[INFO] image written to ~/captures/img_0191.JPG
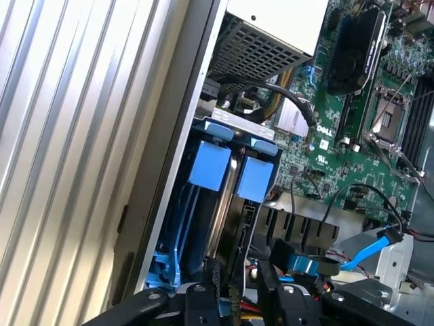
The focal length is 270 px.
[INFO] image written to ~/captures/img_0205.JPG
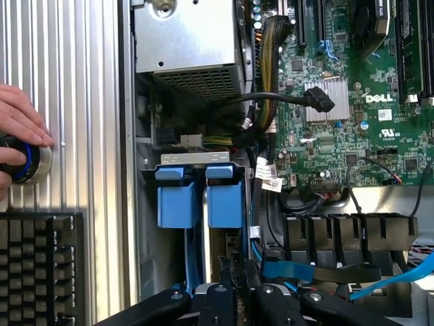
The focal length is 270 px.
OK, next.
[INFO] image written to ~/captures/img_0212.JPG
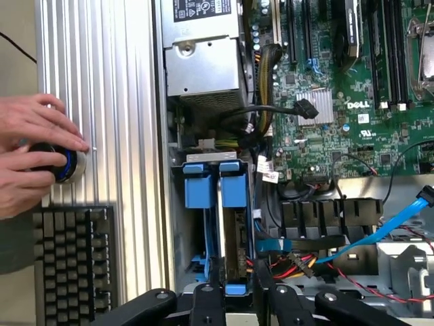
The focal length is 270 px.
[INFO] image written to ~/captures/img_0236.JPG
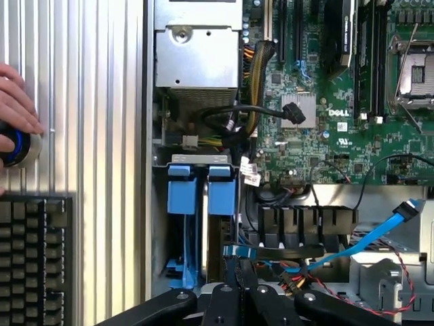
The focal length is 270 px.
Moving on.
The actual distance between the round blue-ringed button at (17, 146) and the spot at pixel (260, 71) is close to 32.2 centimeters.
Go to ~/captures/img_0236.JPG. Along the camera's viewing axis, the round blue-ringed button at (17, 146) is 34.5 centimeters out.
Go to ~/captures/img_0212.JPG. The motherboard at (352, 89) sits 34.5 centimeters from the camera.
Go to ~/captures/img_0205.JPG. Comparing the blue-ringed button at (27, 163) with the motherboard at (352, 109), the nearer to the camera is the motherboard.
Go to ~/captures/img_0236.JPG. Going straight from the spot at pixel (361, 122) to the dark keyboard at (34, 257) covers 46.0 centimeters.
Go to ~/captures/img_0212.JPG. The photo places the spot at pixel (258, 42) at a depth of 35.9 centimeters.
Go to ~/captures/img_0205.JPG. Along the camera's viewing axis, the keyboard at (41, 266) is 32.3 centimeters out.
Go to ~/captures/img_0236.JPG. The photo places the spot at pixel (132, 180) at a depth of 37.7 centimeters.
